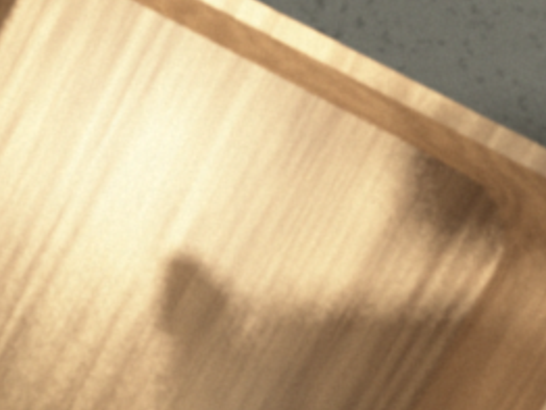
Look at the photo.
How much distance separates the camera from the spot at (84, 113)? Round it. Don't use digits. Eighteen centimetres.
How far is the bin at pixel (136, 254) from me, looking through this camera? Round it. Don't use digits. Eighteen centimetres.
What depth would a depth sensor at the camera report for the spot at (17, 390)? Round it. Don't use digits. Nineteen centimetres.
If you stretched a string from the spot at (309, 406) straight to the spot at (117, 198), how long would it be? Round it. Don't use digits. Eight centimetres.
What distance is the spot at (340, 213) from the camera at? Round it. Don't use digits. Eighteen centimetres.
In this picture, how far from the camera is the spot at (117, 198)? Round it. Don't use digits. Eighteen centimetres.
